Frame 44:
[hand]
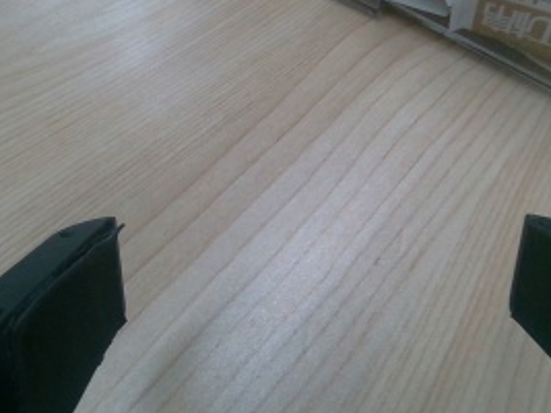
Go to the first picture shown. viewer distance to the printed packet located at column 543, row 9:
0.16 meters
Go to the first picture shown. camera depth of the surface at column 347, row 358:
0.13 meters
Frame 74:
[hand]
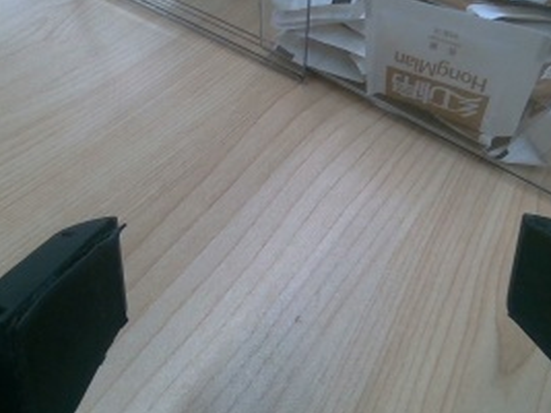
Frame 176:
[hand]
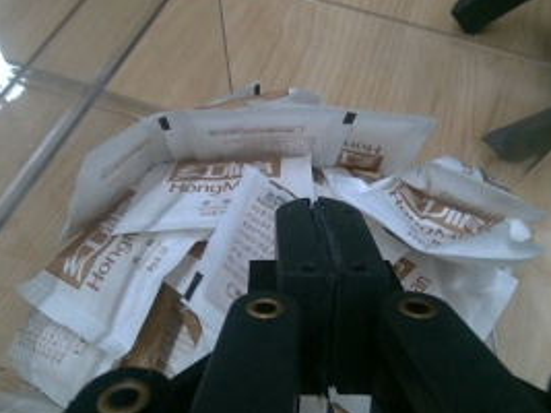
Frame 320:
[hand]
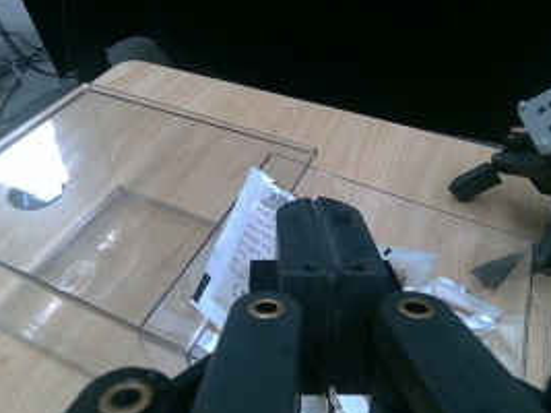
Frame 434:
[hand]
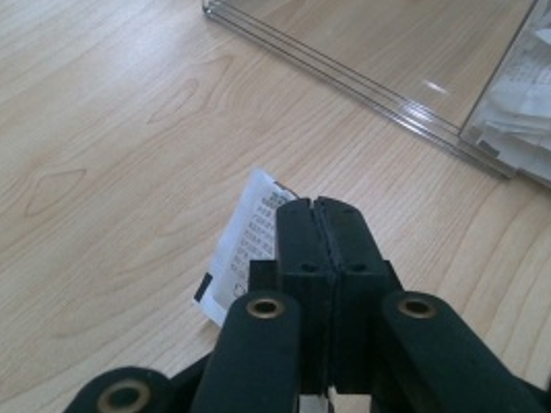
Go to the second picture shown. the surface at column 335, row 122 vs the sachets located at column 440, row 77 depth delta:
0.03 meters
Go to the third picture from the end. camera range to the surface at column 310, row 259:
0.08 meters
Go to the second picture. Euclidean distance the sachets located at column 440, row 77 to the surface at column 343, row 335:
0.11 meters
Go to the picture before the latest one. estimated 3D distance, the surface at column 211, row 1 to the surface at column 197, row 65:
0.24 meters
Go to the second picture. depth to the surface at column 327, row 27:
0.20 meters
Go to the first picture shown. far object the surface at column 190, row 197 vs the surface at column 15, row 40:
The surface at column 15, row 40
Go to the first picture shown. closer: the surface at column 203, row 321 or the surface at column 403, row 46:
The surface at column 203, row 321
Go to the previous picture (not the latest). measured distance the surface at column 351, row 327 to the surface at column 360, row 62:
1.02 meters
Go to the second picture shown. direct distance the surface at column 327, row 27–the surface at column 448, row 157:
0.08 meters
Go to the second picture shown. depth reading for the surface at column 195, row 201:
0.18 meters
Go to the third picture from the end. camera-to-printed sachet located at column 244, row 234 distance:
0.15 meters
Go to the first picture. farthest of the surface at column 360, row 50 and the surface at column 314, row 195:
The surface at column 360, row 50
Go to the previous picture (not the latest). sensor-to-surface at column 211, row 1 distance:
1.21 meters
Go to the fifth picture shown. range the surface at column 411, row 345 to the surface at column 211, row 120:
0.17 meters
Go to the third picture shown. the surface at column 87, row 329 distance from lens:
0.14 meters
